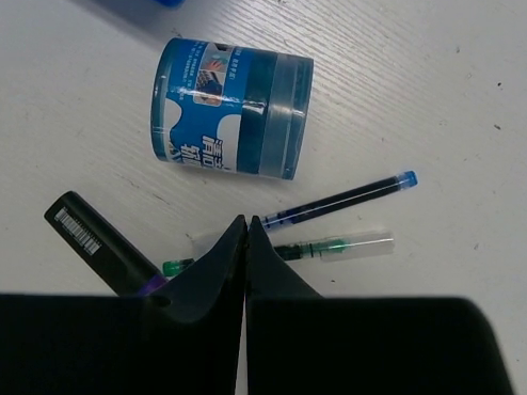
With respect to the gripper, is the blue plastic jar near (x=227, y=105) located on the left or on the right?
left
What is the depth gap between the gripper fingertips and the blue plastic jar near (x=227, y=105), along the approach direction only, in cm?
6.1 cm
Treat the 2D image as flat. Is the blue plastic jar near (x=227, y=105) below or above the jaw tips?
above
